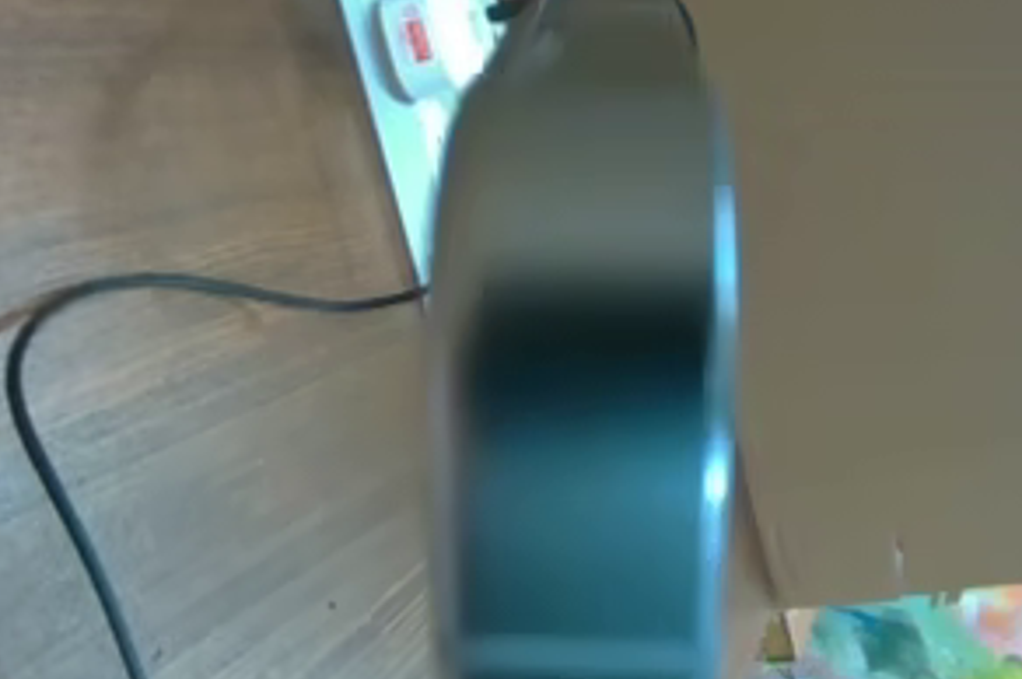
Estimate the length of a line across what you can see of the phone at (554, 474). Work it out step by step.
Real span: about 1.4 cm
Opposite edges: (442, 474), (729, 474)
Span in the image = 729 - 442 = 287 px
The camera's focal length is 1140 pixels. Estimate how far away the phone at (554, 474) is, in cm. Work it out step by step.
Distance from the camera = focal length * real span / span in the image = 1140 * 1.4 / 287 = 5.6 cm
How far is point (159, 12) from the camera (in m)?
0.398
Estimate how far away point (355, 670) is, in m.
0.441
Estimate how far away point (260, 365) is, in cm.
41.9
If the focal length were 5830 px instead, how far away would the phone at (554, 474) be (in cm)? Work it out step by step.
Distance from the camera = focal length * real span / span in the image = 5830 * 1.4 / 287 = 28.4 cm
